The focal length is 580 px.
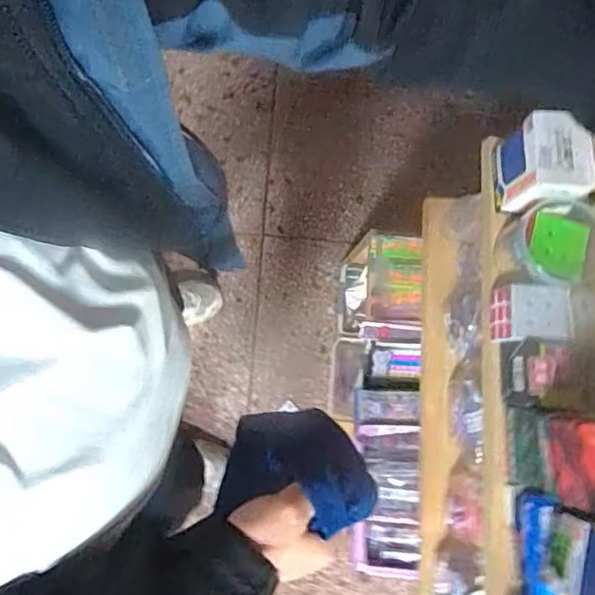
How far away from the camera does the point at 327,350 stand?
4.869 feet

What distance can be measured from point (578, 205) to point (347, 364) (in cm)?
81.5

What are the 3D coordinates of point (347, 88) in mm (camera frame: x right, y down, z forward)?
(139, -587, 1579)

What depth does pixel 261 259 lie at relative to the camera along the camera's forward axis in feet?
4.984

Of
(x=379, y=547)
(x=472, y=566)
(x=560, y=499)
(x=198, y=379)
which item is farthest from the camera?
(x=198, y=379)

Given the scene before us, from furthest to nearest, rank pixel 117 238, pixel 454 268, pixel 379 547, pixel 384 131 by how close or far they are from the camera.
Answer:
pixel 384 131, pixel 379 547, pixel 454 268, pixel 117 238

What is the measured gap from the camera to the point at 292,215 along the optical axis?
5.026 ft

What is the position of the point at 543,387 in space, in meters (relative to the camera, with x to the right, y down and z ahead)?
(0.228, 0.081, 0.567)

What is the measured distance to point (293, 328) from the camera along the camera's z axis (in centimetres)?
149.9

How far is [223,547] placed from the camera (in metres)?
0.421

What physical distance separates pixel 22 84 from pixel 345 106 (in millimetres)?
1470

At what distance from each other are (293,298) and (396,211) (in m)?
0.360

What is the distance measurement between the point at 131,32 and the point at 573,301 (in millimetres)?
516

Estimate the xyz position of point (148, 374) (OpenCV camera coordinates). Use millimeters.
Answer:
(-99, 50, 382)

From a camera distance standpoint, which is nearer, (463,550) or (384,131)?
(463,550)

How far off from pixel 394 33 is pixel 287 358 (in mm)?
1245

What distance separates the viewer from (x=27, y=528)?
33.0cm

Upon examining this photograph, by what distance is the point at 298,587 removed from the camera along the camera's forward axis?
4.671 ft

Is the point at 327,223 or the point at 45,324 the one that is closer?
the point at 45,324

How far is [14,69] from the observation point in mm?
201

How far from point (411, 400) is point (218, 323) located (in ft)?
2.038

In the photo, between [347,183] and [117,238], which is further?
[347,183]

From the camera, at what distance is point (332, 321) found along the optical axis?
1.517 m
